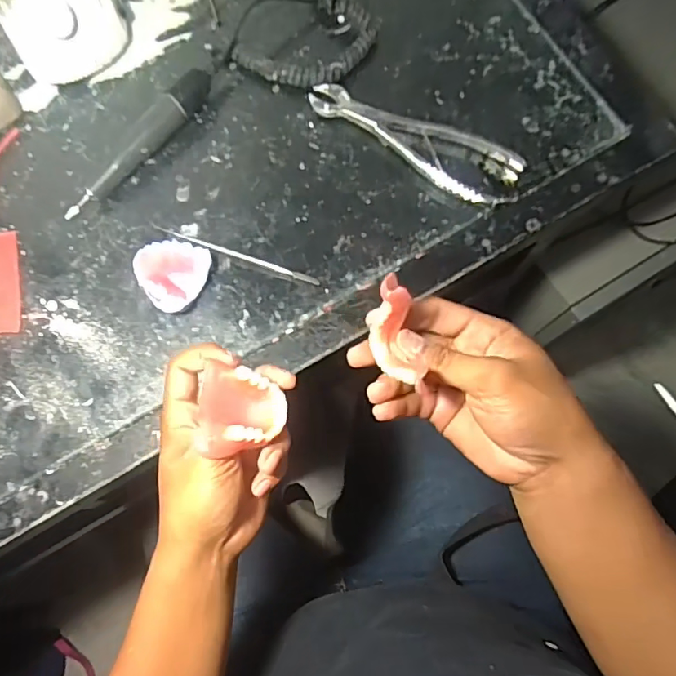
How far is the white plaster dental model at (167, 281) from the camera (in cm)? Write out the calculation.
Edge pixels: (132, 266), (211, 266)
Physical span: about 6.9 cm
Span in the image = 211 - 132 = 79 px
Focal length: about 510 px
Distance from the camera = focal length * physical span / span in the image = 510 * 6.9 / 79 = 44.5 cm
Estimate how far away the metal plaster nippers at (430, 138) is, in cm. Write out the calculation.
Edge pixels: (307, 97), (518, 181)
Physical span: about 20.3 cm
Span in the image = sqrt((518 - 307)^2 + (181 - 97)^2) = 227 px
Distance from the camera = focal length * physical span / span in the image = 510 * 20.3 / 227 = 45.6 cm
